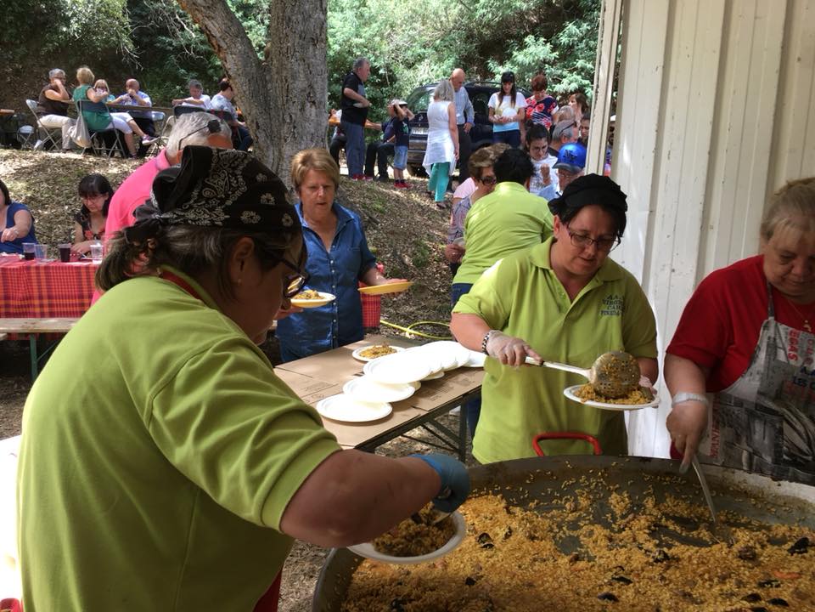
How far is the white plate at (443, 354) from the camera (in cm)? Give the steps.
Opposite edges: (419, 347), (471, 352)
True span ≈ 29.9 cm
Apparent span = √((471 − 419)² + (352 − 347)²) = 52 px
Focal length ≈ 650 px
Distance from the camera = focal length × true span / apparent span = 650 × 29.9 / 52 = 373.8 cm
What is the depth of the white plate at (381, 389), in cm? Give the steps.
Opposite edges: (343, 386), (414, 393)
True span ≈ 34.7 cm
Apparent span = √((414 − 343)² + (393 − 386)²) = 71 px
Distance from the camera = focal length × true span / apparent span = 650 × 34.7 / 71 = 317.7 cm
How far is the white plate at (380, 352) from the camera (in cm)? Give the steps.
Opposite edges: (353, 358), (401, 347)
True span ≈ 28.1 cm
Apparent span = √((401 − 353)² + (358 − 347)²) = 49 px
Distance from the camera = focal length × true span / apparent span = 650 × 28.1 / 49 = 372.8 cm
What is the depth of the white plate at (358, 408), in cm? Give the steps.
Opposite edges: (316, 402), (387, 417)
True span ≈ 33.1 cm
Apparent span = √((387 − 316)² + (417 − 402)²) = 73 px
Distance from the camera = focal length × true span / apparent span = 650 × 33.1 / 73 = 294.7 cm
